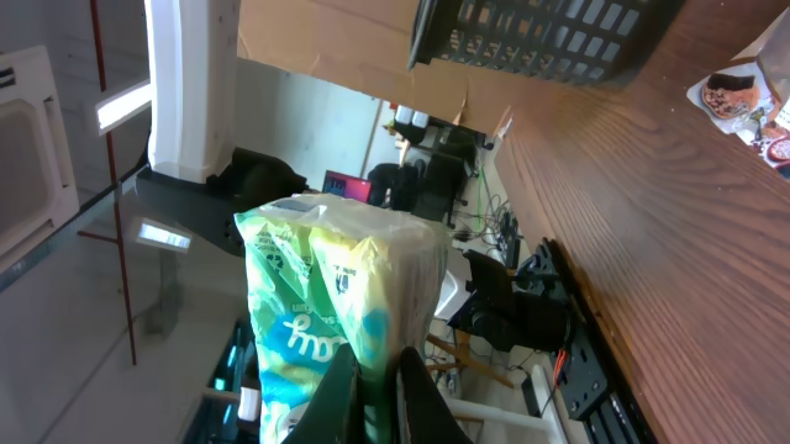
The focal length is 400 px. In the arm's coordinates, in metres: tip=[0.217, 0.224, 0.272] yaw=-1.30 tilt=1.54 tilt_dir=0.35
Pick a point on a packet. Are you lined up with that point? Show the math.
Packet: at (332, 290)
Going straight down, the gripper lands at: (390, 367)
Gap right in the image ≈ 0.017 m (as if seen from straight overhead; perspective puts the point's pixel left of the landing spot)
Gap up in the image ≈ 0.002 m
Image right, in the arm's axes = (cos(yaw), sin(yaw)) = (cos(-1.30), sin(-1.30)) = (0.267, -0.964)
Image up, in the arm's axes = (-sin(yaw), cos(yaw)) = (0.964, 0.267)
Move = gap right × image right + gap up × image up = 0.017 × (0.267, -0.964) + 0.002 × (0.964, 0.267) = (0.006, -0.016) m
Goal = tip + move = (0.217, 0.224) + (0.006, -0.016) = (0.223, 0.208) m
Distance to move = √(0.006² + (-0.016)²) = 0.017 m
Lined up (within 0.02 m)? 0.017 < 0.02, so yes
